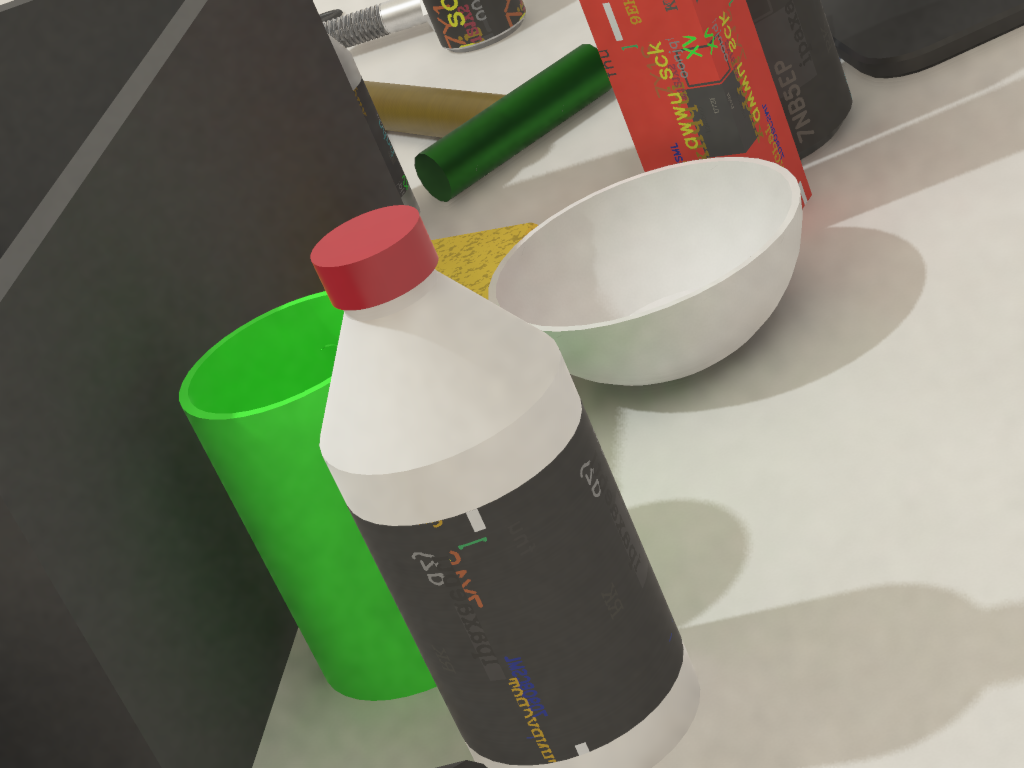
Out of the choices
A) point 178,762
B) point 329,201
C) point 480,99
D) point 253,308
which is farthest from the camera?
point 480,99

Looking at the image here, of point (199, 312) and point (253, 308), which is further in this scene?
point (253, 308)

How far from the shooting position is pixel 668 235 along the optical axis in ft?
2.616

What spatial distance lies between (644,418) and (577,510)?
0.201 metres

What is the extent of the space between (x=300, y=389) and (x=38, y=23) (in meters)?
0.312

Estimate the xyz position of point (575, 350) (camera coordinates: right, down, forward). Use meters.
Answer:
(0.022, -0.012, 0.711)

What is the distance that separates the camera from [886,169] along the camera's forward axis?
82.7cm

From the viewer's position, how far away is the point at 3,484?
0.539m

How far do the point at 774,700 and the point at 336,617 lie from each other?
0.140 m

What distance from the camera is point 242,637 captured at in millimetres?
651

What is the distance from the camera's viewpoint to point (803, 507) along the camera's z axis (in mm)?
642

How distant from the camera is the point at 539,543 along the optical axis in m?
0.525

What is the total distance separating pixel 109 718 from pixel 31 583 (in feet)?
0.160

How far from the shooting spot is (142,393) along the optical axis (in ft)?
2.067

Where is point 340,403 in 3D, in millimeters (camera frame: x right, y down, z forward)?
(-44, 5, 525)

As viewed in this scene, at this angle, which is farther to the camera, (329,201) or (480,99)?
(480,99)

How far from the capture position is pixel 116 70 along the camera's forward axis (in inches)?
35.26
